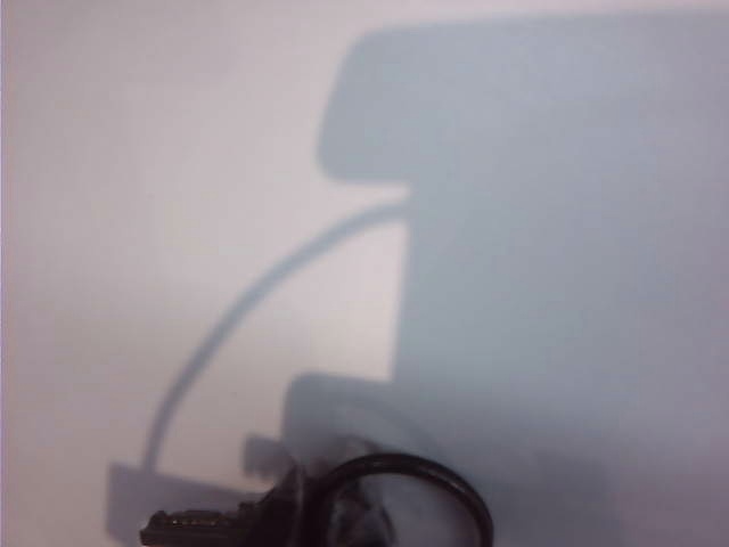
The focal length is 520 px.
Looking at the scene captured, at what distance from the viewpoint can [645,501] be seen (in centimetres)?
9.6

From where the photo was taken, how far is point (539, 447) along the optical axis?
10.1 cm

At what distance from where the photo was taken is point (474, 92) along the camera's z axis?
101 millimetres

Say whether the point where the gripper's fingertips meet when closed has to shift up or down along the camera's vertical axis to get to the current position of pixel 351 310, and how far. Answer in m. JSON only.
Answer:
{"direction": "up", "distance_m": 0.029}

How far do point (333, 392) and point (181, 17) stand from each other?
9.2 cm

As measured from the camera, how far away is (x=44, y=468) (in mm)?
139

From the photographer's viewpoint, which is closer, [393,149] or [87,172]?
[393,149]

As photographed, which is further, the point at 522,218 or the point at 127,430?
the point at 127,430

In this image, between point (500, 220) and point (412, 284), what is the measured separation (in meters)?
0.02

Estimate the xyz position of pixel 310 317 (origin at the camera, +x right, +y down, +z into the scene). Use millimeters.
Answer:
(-13, 10, 114)

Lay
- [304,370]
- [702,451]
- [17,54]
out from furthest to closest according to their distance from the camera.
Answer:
[17,54] > [304,370] > [702,451]

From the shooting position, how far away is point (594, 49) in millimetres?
95

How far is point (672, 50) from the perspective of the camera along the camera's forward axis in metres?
0.09

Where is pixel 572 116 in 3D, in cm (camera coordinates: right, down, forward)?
(3.7, -2.9, 9.6)

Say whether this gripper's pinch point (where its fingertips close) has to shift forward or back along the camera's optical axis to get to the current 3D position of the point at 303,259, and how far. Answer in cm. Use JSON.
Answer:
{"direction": "forward", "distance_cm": 1.8}

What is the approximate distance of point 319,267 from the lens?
11.3 cm

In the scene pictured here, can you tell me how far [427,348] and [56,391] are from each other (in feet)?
0.33

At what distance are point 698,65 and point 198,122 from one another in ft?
0.33

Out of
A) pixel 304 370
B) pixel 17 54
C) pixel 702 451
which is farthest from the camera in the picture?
pixel 17 54

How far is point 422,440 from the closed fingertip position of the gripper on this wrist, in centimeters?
2.3

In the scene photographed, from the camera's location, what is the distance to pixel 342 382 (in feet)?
0.37

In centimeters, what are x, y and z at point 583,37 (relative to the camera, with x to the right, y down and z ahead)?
(3.9, -4.3, 9.5)

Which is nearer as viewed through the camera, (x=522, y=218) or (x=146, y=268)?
(x=522, y=218)

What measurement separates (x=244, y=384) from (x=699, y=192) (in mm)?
100

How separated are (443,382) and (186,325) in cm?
6.2

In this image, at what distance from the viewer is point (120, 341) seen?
0.425 ft

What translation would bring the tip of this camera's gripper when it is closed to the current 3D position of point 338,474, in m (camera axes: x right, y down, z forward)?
(0.002, 0.005, 0.013)
